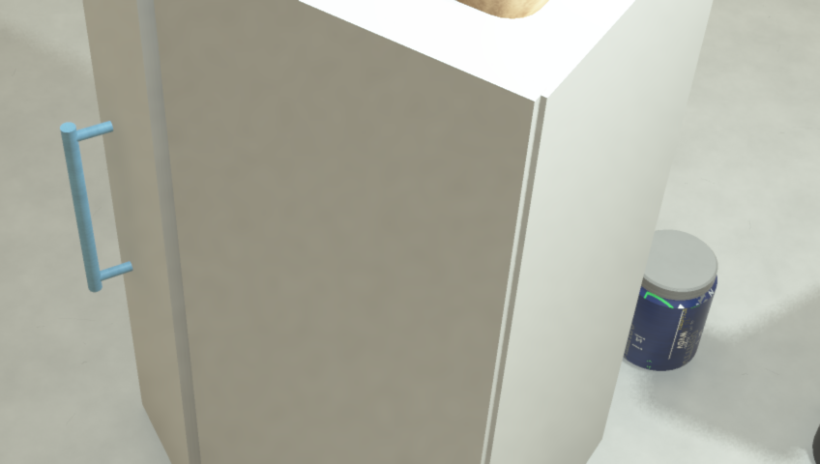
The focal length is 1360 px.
When you look at this picture and think about how far things are from the camera, which would you say is nearer, the spot at <105, 173> or the jar near <672, 302>?
Looks like the jar near <672, 302>.
Depth of the spot at <699, 241> from the viewer in m?
1.24 metres, roughly.
camera to the spot at <139, 418> distance pls
I need it in m.
1.21 metres.
Does the spot at <790, 359> sit beyond the 0.6 metres mark from the camera?
yes
Estimate how far from the lens the spot at <693, 249> is. I need it in m.
Roughly 1.23 metres.
